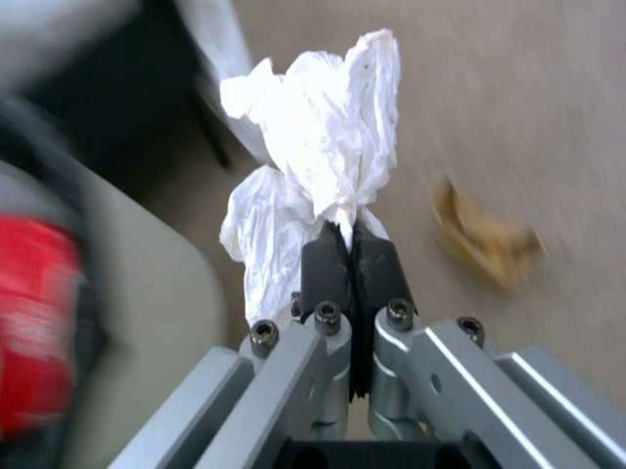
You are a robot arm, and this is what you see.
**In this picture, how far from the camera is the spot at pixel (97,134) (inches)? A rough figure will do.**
20 in

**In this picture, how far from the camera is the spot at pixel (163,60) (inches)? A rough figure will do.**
20 in

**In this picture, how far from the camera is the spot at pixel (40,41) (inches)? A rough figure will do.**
15 in

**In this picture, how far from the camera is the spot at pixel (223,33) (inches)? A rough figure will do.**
22 in

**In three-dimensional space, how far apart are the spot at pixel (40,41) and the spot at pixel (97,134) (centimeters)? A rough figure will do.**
13 cm

